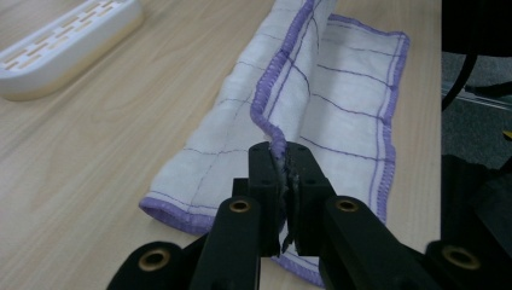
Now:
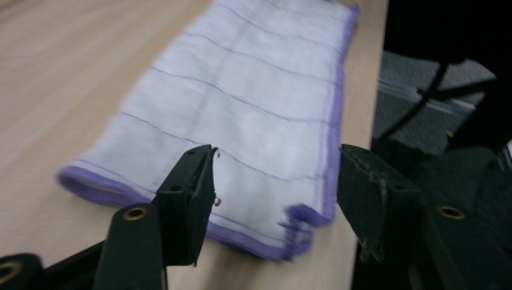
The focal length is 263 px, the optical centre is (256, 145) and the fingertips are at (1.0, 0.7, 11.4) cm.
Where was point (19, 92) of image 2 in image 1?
[118, 140]
